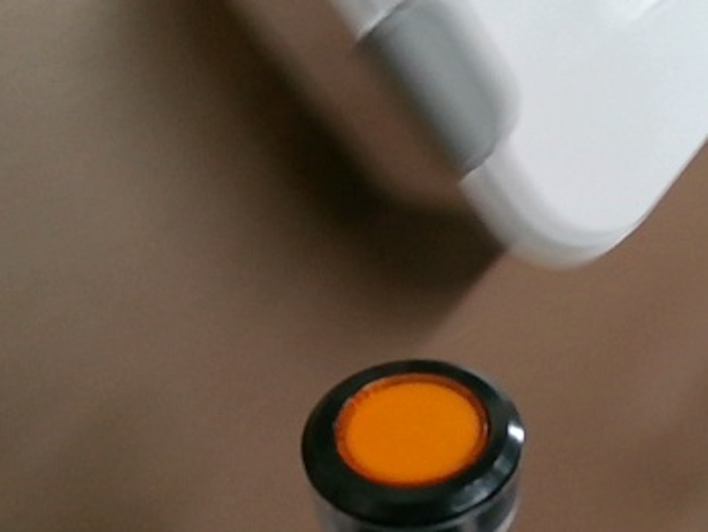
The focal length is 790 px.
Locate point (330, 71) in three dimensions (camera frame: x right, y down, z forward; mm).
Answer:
(-9, -87, 369)

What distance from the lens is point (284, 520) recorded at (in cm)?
45.2

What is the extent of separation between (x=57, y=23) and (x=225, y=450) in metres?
0.223

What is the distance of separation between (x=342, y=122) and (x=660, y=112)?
0.162 metres

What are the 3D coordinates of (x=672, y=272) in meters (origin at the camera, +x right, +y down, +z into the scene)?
(0.253, 0.004, 0.596)

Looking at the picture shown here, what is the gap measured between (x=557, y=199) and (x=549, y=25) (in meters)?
0.071

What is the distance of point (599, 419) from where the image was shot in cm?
56.9

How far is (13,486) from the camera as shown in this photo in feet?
1.267

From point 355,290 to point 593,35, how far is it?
7.87 inches

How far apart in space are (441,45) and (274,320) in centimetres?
19.8

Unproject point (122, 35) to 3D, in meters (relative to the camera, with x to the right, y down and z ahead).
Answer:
(-0.107, -0.107, 0.400)

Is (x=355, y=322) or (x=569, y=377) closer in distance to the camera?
(x=355, y=322)

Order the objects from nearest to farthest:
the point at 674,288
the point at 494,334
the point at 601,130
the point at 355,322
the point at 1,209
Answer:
1. the point at 601,130
2. the point at 1,209
3. the point at 355,322
4. the point at 494,334
5. the point at 674,288

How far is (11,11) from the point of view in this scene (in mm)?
378

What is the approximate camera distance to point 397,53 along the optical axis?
0.293m

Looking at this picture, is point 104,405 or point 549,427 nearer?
point 104,405

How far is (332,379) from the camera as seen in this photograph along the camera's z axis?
461 millimetres

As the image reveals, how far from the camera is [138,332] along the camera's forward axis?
1.345 feet

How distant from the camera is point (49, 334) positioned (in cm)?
39.1

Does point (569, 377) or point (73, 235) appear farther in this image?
point (569, 377)

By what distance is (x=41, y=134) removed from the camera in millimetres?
386

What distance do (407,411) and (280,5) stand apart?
0.275 meters

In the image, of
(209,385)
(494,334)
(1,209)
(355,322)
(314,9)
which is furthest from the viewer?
(494,334)
